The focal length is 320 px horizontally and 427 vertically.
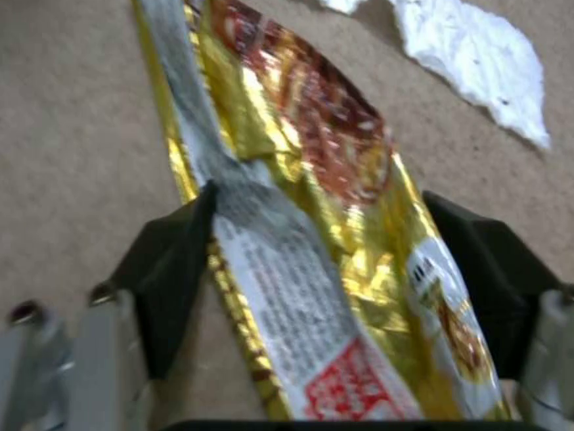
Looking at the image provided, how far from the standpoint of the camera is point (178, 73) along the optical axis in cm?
14.0

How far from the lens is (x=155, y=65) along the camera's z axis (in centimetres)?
14.2

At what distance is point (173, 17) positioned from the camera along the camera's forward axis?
138 millimetres

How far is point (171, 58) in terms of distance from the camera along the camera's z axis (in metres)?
0.140

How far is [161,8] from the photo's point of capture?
0.467 ft
